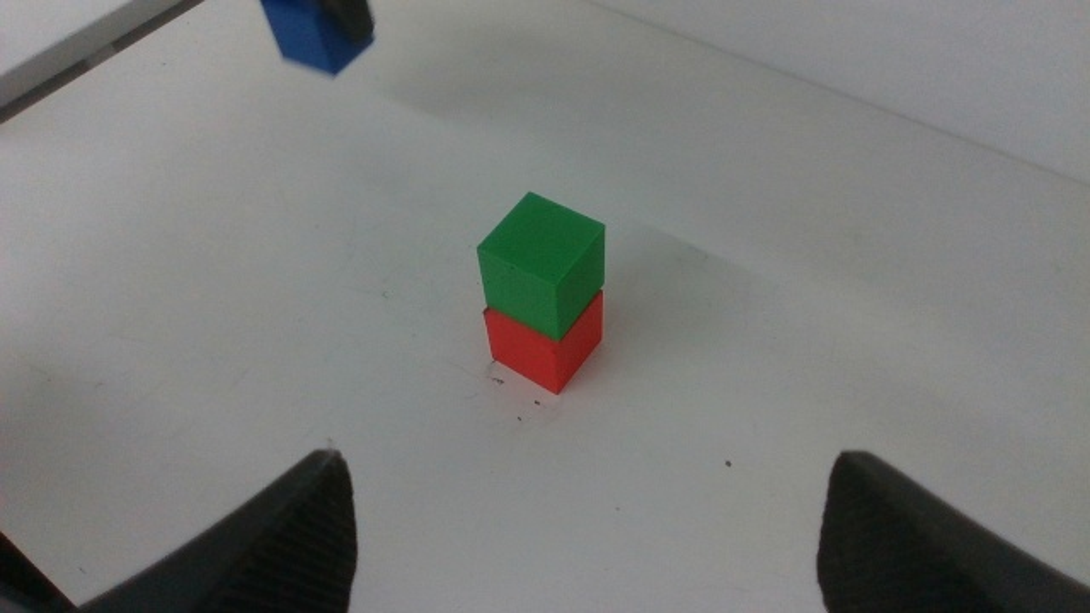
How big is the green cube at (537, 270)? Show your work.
Actual span ≈ 6.7 cm
Opposite edges: (514, 317), (568, 209)
Apparent span = √((568 − 514)² + (317 − 209)²) = 121 px
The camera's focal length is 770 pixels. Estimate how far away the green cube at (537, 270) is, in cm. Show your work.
Depth = focal length × actual span ÷ apparent span = 770 × 6.7 ÷ 121 = 42.6 cm
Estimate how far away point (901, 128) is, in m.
0.60
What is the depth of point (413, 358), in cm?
49.0
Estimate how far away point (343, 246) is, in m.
0.55
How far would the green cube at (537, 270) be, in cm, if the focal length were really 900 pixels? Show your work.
Depth = focal length × actual span ÷ apparent span = 900 × 6.7 ÷ 121 = 49.8 cm
